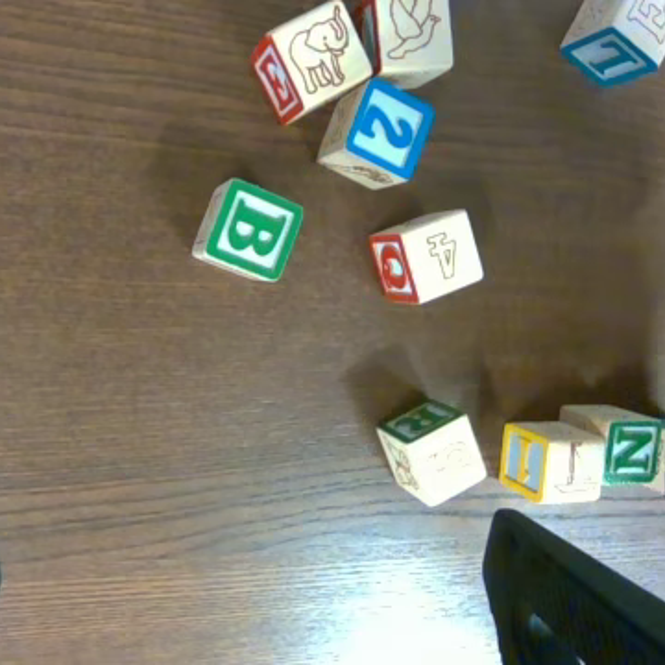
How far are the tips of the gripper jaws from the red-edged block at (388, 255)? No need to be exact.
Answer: It's 18 cm.
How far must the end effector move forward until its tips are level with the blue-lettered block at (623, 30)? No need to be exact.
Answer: Approx. 20 cm.
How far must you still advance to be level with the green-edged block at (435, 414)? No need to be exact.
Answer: About 15 cm along the axis.
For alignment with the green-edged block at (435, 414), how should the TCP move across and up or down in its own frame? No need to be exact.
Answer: To line the gripper up with the green-edged block at (435, 414) in its own frame, it should move 8 cm right and 7 cm down.
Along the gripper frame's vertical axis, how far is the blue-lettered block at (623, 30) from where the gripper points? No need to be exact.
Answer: Go 8 cm up.
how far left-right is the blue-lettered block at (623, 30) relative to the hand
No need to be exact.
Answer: Roughly 16 cm right for the blue-lettered block at (623, 30).
